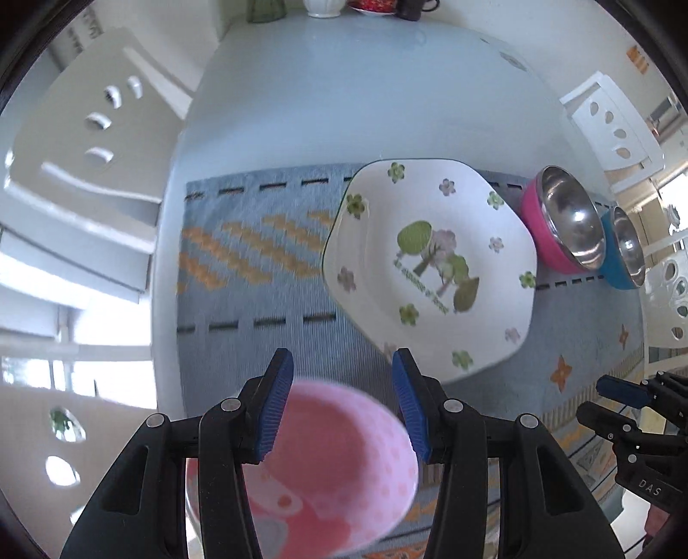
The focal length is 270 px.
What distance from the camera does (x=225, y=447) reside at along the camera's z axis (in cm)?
5.6

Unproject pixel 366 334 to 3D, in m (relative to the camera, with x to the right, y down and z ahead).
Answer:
(0.017, 0.032, 0.176)

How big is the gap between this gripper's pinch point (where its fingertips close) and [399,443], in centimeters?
6.6

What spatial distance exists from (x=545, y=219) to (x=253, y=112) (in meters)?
0.316

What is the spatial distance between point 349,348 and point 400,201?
5.11 inches

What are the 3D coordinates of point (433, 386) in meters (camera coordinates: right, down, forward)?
(0.033, 0.036, 0.086)

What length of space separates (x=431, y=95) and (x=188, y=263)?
345 mm

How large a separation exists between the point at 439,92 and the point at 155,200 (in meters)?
0.435

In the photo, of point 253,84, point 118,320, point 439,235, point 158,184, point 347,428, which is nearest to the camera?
point 347,428

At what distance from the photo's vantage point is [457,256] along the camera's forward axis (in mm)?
213

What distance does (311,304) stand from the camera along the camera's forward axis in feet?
0.642

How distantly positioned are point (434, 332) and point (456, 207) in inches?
4.46

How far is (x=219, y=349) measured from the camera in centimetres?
18.3

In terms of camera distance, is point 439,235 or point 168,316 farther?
point 439,235

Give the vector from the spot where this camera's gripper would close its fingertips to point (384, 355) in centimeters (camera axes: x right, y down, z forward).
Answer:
(3.1, 1.5, 5.6)

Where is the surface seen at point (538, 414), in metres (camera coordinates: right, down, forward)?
(0.195, 0.126, 0.185)

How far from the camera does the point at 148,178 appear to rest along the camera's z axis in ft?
0.955

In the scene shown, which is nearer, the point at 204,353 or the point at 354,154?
the point at 204,353

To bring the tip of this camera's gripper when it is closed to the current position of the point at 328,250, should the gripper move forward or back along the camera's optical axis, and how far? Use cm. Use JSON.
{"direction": "forward", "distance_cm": 5.0}

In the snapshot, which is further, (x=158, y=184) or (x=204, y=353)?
(x=158, y=184)

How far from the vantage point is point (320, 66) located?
268 mm

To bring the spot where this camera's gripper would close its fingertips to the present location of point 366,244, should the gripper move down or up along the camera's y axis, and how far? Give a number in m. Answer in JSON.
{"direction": "up", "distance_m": 0.069}

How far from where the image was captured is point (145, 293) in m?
0.839

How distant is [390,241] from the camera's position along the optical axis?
21.1 centimetres

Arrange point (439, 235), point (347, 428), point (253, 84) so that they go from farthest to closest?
1. point (253, 84)
2. point (439, 235)
3. point (347, 428)

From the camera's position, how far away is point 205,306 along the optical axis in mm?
189

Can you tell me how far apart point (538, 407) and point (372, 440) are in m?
0.176
